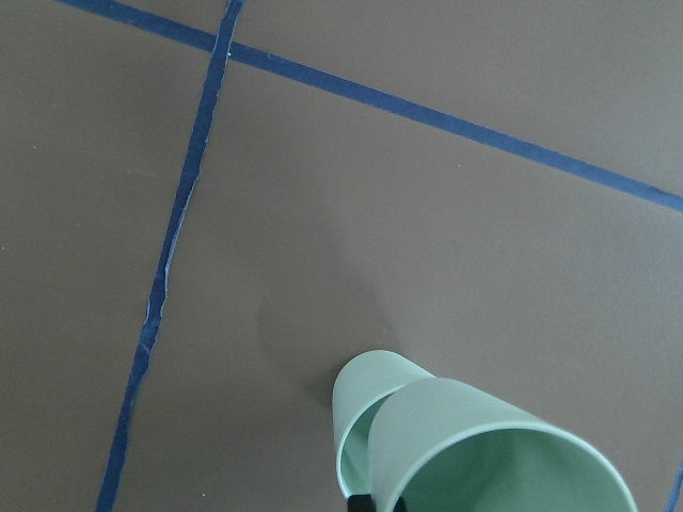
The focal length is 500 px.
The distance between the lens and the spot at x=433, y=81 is 0.299 m.
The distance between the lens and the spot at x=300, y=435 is 0.314 m.
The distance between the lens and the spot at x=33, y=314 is 0.278 m.
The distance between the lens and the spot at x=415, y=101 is 0.299 m.
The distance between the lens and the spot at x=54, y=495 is 0.292 m.
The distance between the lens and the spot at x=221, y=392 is 0.302 m.
